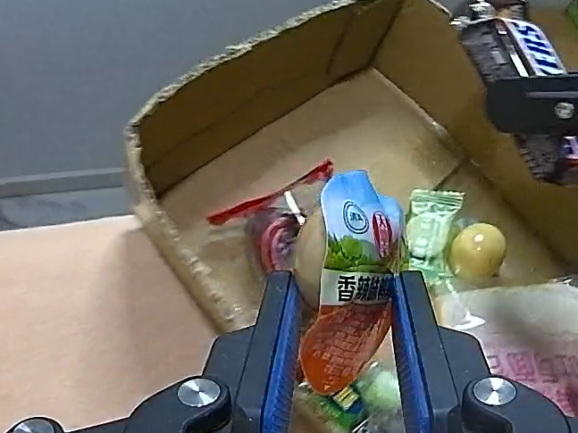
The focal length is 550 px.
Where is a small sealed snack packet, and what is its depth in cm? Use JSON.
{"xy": [350, 295], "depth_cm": 10.6}
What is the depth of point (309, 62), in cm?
25.7
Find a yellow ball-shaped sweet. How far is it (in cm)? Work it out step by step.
Location: (480, 247)
Opposite edges: (449, 251), (506, 251)
Size in pixels = 506 - 449 = 57 px
Real size ≈ 2.7 cm
Distance from the camera = focal length * real size / size in pixels = 550 * 2.7 / 57 = 26.1 cm
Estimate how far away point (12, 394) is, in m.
0.17
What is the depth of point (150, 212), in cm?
16.9
